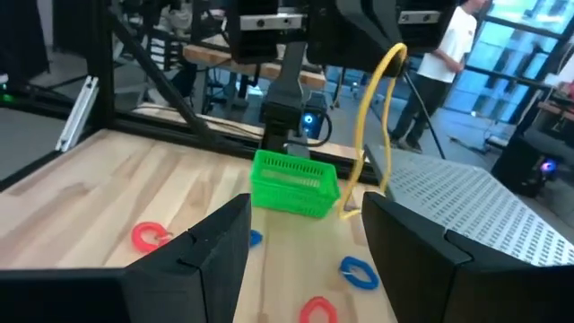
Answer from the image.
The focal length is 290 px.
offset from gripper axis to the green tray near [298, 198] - 1.0 cm right, 17.4 cm down
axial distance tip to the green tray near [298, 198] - 33.3 cm
